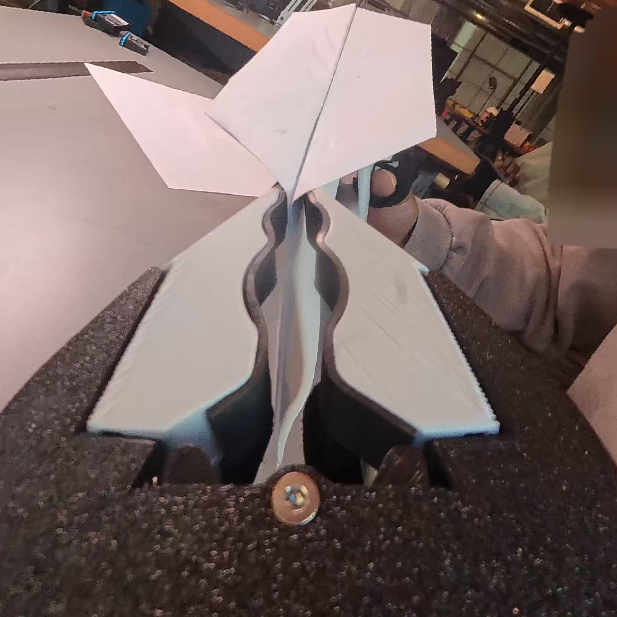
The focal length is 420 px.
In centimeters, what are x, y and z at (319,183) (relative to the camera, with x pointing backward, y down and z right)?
(-12.3, -4.0, 0.3)

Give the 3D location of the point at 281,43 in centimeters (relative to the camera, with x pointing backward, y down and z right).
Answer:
(-13.7, -9.8, -1.0)

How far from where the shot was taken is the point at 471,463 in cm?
6.5

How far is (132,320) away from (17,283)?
176 mm

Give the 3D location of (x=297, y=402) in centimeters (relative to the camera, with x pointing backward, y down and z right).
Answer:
(-16.1, 3.2, -0.4)

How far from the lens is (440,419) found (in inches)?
2.76

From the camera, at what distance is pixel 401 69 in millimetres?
132

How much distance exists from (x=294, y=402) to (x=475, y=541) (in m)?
0.110

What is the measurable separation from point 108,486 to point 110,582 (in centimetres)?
1.3

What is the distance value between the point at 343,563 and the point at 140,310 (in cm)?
5.8

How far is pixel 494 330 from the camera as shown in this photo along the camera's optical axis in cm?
8.4

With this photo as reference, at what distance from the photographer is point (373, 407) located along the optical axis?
71mm

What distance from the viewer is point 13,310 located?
204 millimetres

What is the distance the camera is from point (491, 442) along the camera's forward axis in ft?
0.222

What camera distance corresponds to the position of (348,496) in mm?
58

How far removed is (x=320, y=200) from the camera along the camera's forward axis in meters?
0.120
